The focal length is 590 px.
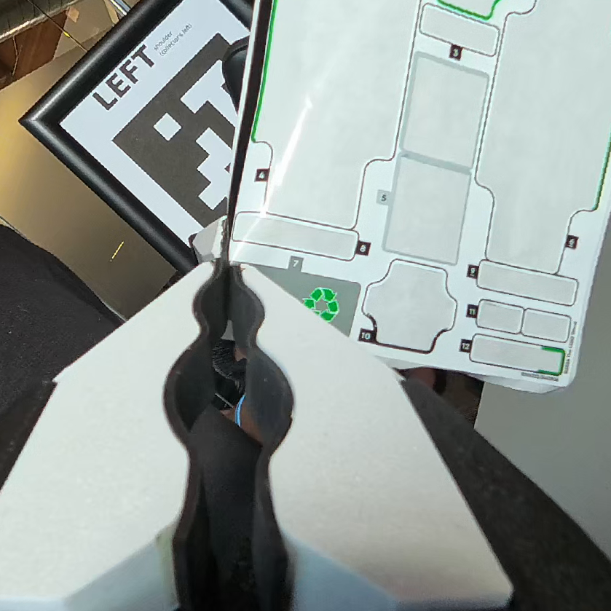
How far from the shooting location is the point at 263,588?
2.94 inches

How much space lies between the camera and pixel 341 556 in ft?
0.22

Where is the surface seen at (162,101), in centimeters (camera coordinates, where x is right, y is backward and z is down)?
(-14.2, -55.6, -19.3)

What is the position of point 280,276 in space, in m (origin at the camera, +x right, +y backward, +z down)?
(-0.008, -0.152, -0.007)

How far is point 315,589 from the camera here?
0.07 m

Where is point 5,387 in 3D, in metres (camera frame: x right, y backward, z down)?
(-0.148, -0.269, 0.040)

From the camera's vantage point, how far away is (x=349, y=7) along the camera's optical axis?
154 millimetres

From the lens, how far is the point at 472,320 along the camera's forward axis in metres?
0.16

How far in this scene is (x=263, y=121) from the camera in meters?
0.15

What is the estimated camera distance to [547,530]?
2.93 inches

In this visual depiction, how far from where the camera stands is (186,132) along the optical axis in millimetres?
562

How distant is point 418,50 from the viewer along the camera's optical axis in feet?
0.51

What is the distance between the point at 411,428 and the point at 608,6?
5.25 inches
